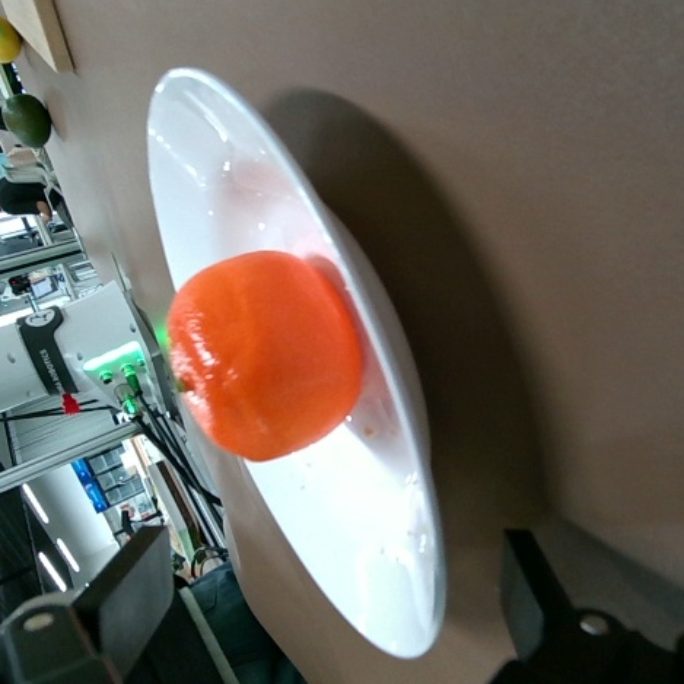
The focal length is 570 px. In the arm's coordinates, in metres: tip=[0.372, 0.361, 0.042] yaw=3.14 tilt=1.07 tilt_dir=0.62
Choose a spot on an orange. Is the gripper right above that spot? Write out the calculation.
Orange: at (266, 352)
Going straight down, the gripper lands at: (454, 473)
Gap right in the picture ≈ -0.046 m
Gap up in the picture ≈ 0.038 m
Picture right, in the arm's axes = (cos(yaw), sin(yaw)) = (cos(3.14), sin(3.14)) = (-1.000, 0.002)
Picture up, in the arm's axes = (-sin(yaw), cos(yaw)) = (-0.002, -1.000)
Move = gap right * picture right + gap up * picture up = -0.046 * (-1.000, 0.002) + 0.038 * (-0.002, -1.000) = (0.046, -0.038) m
New position = tip + move = (0.372, 0.361) + (0.046, -0.038) = (0.418, 0.323) m
Distance to move = sqrt(0.046^2 + (-0.038)^2) = 0.060 m
Lined up (within 0.02 m)? 0.060 >= 0.02, so no
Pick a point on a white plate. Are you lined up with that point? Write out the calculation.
White plate: at (350, 498)
Going straight down, the gripper lands at: (454, 473)
Gap right in the picture ≈ -0.046 m
Gap up in the picture ≈ -0.055 m
Picture right, in the arm's axes = (cos(yaw), sin(yaw)) = (cos(3.14), sin(3.14)) = (-1.000, 0.002)
Picture up, in the arm's axes = (-sin(yaw), cos(yaw)) = (-0.002, -1.000)
Move = gap right * picture right + gap up * picture up = -0.046 * (-1.000, 0.002) + (-0.055) * (-0.002, -1.000) = (0.046, 0.055) m
New position = tip + move = (0.372, 0.361) + (0.046, 0.055) = (0.418, 0.416) m
Distance to move = sqrt(0.046^2 + 0.055^2) = 0.072 m
Lined up (within 0.02 m)? 0.072 >= 0.02, so no
